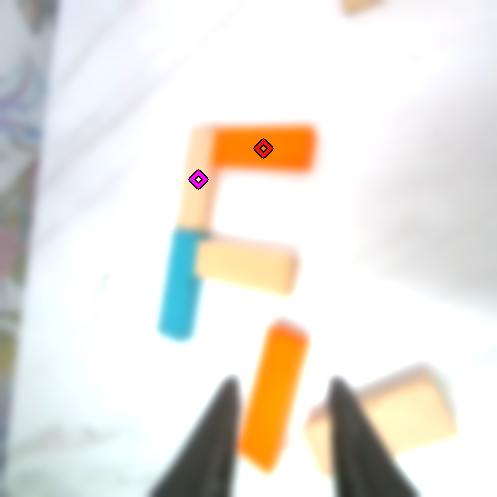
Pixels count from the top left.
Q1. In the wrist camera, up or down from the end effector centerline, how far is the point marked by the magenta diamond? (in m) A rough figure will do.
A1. up by 0.02

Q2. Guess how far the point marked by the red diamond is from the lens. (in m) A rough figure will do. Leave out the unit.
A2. 0.22

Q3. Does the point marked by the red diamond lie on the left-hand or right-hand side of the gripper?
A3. left

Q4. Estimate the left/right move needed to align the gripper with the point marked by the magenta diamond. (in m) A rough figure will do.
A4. left by 0.08

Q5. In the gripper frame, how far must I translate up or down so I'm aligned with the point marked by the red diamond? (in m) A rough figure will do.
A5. up by 0.05

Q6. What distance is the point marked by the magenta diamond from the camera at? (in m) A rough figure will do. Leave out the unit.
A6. 0.25

